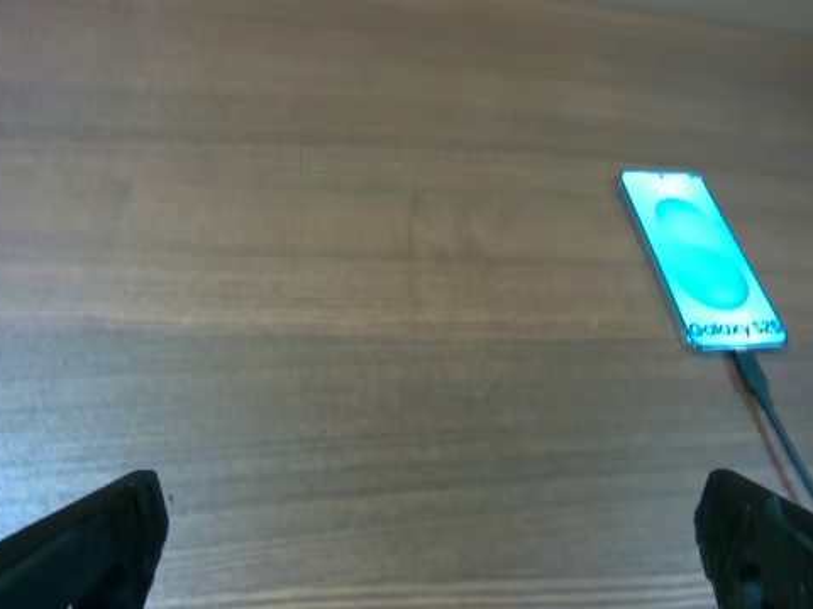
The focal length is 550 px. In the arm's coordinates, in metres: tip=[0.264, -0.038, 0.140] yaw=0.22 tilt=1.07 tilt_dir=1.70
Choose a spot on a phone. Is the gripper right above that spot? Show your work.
Phone: pixel (727, 320)
Spot straight below the gripper: (363, 606)
Offset right in the image ≈ 0.207 m
Offset up in the image ≈ 0.160 m
Image right, in the arm's axes = (cos(yaw), sin(yaw)) = (cos(0.22), sin(0.22)) = (0.976, 0.218)
Image up, in the arm's axes = (-sin(yaw), cos(yaw)) = (-0.218, 0.976)
Move = offset right × image right + offset up × image up = 0.207 × (0.976, 0.218) + 0.160 × (-0.218, 0.976) = (0.167, 0.201) m
Goal = tip + move = (0.264, -0.038) + (0.167, 0.201) = (0.431, 0.163) m
Distance to move = √(0.167² + 0.201²) = 0.261 m
Lined up (within 0.02 m)? 0.261 ≥ 0.02, so no
